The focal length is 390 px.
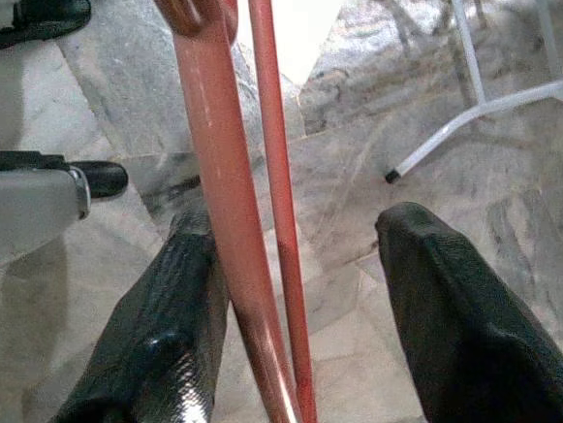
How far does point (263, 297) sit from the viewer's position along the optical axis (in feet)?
0.242

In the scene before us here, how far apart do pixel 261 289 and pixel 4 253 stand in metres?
0.283

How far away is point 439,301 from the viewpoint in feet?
0.219

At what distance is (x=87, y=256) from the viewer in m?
0.728

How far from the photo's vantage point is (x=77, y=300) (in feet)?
2.405

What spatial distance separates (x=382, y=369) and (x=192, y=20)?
103.1 centimetres

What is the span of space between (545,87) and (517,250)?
1.633 feet

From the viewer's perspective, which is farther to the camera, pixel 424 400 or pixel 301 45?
pixel 301 45

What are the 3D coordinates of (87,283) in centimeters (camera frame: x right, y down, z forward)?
(-36.3, 13.5, 73.4)

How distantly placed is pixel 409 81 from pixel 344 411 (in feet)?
2.578

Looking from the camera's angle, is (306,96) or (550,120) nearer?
(306,96)

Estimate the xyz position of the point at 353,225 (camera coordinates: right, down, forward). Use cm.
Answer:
(16.1, 3.2, 88.7)

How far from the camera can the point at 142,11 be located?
0.701 metres

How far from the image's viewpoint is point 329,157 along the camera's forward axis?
84.9 cm

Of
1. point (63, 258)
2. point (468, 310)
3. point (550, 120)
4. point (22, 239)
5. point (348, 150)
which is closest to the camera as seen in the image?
point (468, 310)

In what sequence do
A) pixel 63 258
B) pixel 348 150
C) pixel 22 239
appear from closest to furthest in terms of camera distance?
1. pixel 22 239
2. pixel 63 258
3. pixel 348 150

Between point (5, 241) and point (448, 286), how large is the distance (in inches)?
12.26

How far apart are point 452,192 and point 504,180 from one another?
0.163 m

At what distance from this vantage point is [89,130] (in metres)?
0.699

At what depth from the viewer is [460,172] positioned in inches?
37.77

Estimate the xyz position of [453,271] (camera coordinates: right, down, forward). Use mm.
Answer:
(29, 10, 67)

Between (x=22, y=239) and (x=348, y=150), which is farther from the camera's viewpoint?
(x=348, y=150)

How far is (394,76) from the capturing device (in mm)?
872
